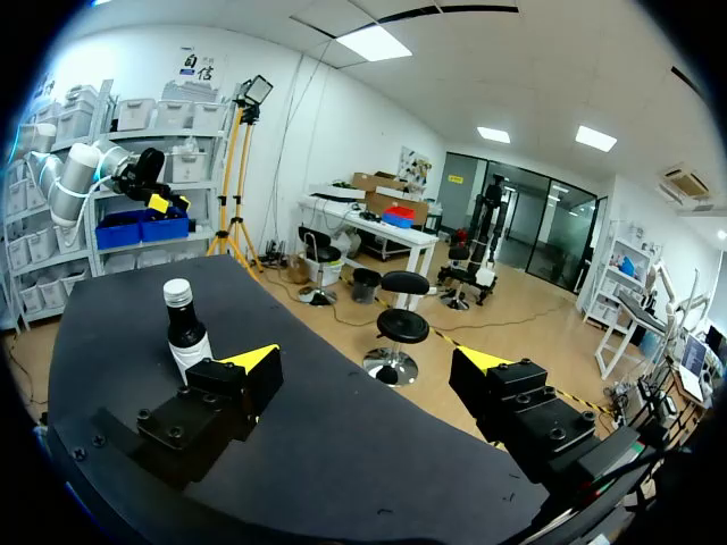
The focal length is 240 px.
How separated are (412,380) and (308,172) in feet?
7.895

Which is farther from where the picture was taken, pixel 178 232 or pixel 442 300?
pixel 442 300

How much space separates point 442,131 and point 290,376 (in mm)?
4926

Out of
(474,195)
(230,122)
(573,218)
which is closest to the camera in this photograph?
(230,122)

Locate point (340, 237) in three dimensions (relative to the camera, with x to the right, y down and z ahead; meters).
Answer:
(-0.359, -0.401, 2.887)

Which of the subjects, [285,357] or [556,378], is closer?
[285,357]

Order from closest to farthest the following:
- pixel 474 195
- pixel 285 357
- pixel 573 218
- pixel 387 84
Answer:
pixel 285 357 < pixel 387 84 < pixel 573 218 < pixel 474 195

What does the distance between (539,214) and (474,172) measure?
1.631m

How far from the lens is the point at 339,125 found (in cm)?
257.4

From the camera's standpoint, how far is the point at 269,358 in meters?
0.102

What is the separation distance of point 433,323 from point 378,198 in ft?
5.694

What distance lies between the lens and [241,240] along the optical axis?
2.267 m

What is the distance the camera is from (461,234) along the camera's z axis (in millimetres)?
4794

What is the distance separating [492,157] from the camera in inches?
161.45

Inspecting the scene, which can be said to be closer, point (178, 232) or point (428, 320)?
point (178, 232)

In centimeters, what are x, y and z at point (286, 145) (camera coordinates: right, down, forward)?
(-89.0, -134.2, 221.7)

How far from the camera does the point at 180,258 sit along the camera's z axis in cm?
167.6

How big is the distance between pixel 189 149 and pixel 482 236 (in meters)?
3.008

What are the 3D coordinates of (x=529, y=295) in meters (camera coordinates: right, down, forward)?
(2.449, 0.383, 3.061)

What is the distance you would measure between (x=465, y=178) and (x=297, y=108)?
381.4cm

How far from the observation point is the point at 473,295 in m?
2.769

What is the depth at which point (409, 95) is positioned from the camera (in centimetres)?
272.6

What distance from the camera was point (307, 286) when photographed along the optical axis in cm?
227.3
